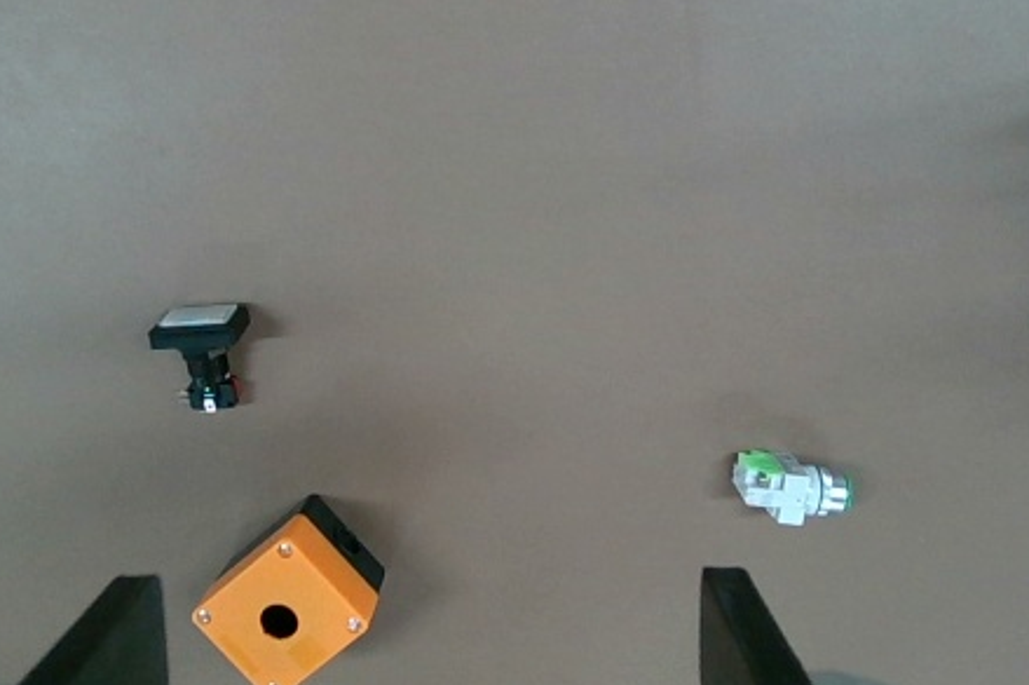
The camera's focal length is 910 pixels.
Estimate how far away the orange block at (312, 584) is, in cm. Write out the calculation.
Real size: about 9.7 cm
Edge pixels: (227, 660), (360, 542)
Apparent size = sqrt((360 - 227)^2 + (660 - 542)^2) = 178 px
Depth = focal length * real size / apparent size = 910 * 9.7 / 178 = 49.6 cm
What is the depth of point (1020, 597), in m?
0.552
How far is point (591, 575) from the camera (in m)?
0.562
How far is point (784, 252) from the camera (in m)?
0.526
